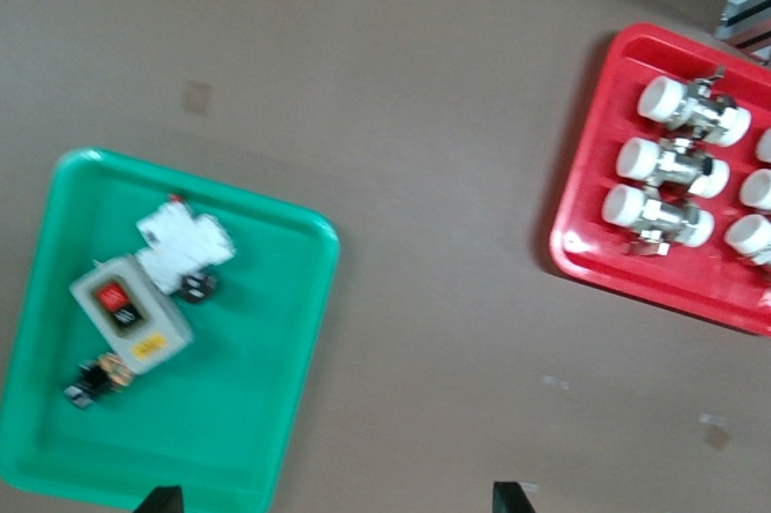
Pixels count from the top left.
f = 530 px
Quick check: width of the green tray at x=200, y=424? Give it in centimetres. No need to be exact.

About 26 centimetres.

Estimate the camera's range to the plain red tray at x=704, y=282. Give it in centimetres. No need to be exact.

The plain red tray at x=704, y=282 sits about 59 centimetres away.

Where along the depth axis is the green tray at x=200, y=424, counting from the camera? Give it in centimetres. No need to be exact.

The camera is 54 centimetres from the green tray at x=200, y=424.

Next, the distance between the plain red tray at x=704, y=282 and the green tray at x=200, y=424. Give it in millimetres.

The distance is about 576 millimetres.

